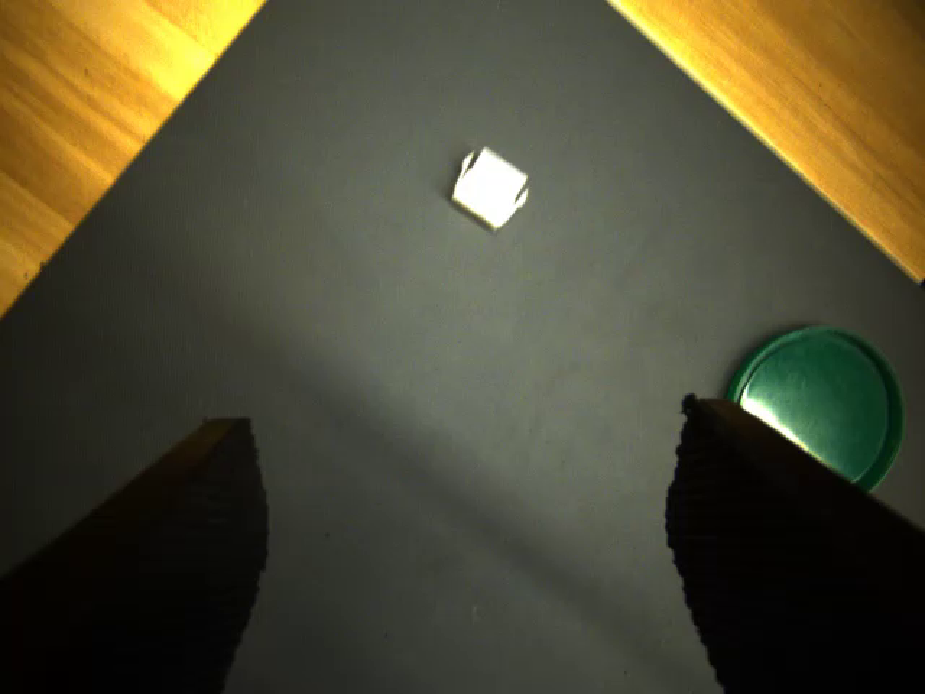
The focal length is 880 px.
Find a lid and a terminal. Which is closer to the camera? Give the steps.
Lid: at (820, 405), depth: about 33.9 cm
Terminal: at (490, 187), depth: about 30.4 cm
Compare the depths: 30.4 < 33.9
Closer: terminal
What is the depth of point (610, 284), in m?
0.33
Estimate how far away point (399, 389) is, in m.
0.32
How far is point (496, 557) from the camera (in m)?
0.31
